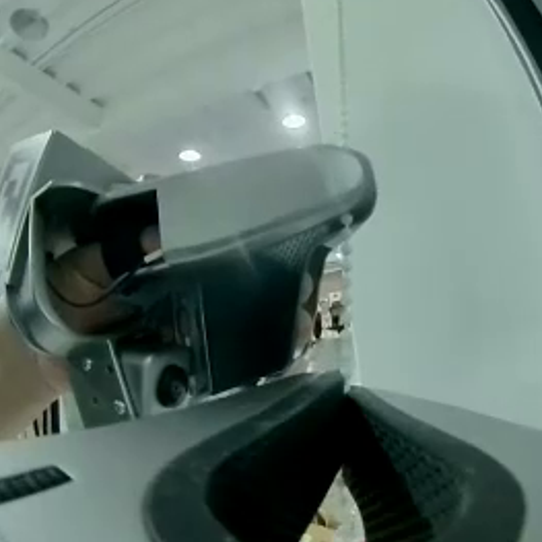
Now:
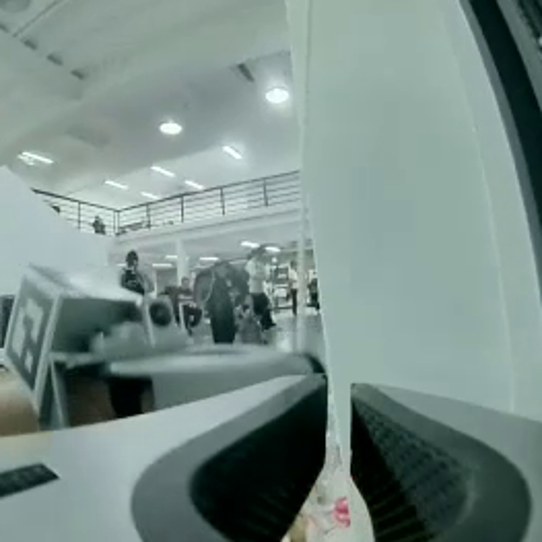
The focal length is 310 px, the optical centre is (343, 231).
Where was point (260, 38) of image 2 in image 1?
[276, 62]
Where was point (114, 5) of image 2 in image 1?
[132, 33]
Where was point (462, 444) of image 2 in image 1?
on the gripper
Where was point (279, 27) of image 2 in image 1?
[295, 52]
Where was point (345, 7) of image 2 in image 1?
[374, 13]
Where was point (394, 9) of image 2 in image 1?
[426, 13]
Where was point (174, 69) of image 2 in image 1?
[192, 95]
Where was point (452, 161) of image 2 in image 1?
[501, 166]
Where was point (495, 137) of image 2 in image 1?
out of view
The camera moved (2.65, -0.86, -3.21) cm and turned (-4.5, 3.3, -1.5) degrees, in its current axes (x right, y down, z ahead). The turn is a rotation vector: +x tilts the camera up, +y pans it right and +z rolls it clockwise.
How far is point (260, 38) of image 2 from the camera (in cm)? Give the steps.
Match in image 1: (276, 62)
Lens distortion: too large to triangulate
Depth: about 161.0 cm
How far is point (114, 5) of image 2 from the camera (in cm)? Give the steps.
Match in image 1: (132, 33)
Lens distortion: too large to triangulate
Depth: about 126.0 cm
